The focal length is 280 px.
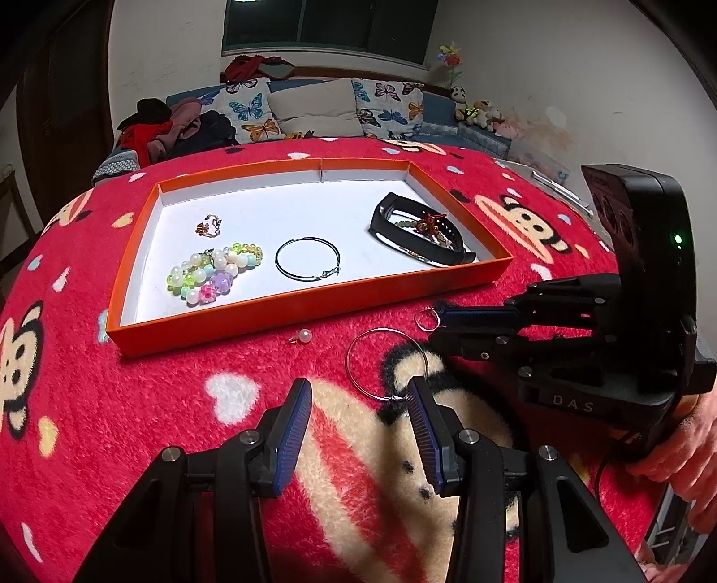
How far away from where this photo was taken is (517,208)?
36.0 centimetres

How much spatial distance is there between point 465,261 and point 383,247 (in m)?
0.071

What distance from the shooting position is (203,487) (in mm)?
61

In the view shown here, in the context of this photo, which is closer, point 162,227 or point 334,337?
point 334,337

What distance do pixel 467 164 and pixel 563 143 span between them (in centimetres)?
180.0

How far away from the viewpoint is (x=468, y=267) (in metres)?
0.189

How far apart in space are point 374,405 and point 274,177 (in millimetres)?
251

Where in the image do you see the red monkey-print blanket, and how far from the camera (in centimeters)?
[179,404], 12.3 centimeters

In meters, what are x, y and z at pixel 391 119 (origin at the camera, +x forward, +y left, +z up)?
(1.572, -0.227, 1.340)

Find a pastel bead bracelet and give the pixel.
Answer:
(211, 273)

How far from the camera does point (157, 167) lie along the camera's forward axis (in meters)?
0.309

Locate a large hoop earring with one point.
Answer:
(386, 363)

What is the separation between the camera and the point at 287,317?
159 millimetres

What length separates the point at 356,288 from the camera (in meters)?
0.162

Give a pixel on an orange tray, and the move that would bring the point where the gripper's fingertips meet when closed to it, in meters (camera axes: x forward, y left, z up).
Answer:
(309, 309), offset (0.031, 0.029, 0.037)

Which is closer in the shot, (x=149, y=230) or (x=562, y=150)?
(x=149, y=230)

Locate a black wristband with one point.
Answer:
[419,232]

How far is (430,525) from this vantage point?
0.104 meters

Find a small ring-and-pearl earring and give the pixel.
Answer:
[426,319]

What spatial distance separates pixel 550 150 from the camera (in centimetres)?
141.8

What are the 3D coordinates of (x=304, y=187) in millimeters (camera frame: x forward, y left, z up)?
(275, 60, 136)

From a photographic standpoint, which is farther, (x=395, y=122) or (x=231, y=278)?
(x=395, y=122)

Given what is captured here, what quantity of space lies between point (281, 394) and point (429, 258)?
0.157m
